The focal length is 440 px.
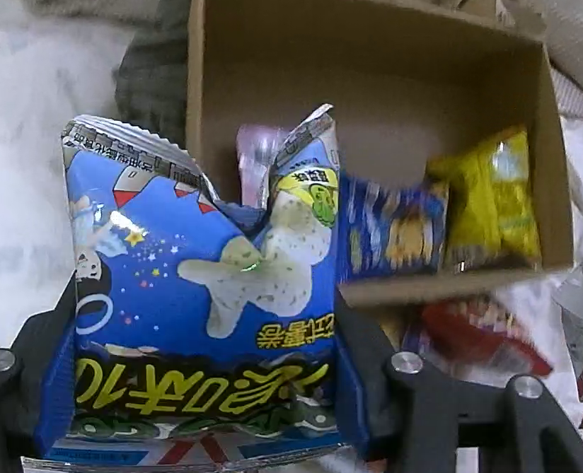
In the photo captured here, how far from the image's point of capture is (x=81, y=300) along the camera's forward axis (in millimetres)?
82

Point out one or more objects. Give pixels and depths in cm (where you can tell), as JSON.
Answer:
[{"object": "red bag", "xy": [475, 332], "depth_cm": 25.5}, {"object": "small blue bag", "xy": [394, 233], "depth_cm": 32.2}, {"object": "pink pack", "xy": [260, 159]}, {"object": "yellow bag", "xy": [493, 201], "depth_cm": 31.5}, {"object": "blue snack bag", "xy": [199, 272], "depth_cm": 8.7}, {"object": "cardboard box", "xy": [376, 46], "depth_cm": 30.6}]

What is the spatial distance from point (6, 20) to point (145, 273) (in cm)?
45.9

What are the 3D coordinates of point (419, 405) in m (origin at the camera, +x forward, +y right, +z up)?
(0.072, 0.024, -0.031)

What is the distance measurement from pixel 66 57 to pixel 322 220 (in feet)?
1.260

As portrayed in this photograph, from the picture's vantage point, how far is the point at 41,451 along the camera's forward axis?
0.062m

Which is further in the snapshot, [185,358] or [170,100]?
[170,100]

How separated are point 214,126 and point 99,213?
0.237 meters

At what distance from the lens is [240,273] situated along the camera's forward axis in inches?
3.48

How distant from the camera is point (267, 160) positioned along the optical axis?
299 millimetres

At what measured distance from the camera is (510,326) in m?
0.260

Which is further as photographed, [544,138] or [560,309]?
[560,309]

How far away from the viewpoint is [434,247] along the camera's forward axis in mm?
327

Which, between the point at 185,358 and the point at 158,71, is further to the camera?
the point at 158,71

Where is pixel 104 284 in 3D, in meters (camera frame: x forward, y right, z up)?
(0.083, -0.037, -0.011)

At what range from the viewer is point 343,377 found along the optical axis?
87 mm

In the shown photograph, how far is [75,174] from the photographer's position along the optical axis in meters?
0.088

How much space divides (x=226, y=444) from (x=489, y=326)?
215mm
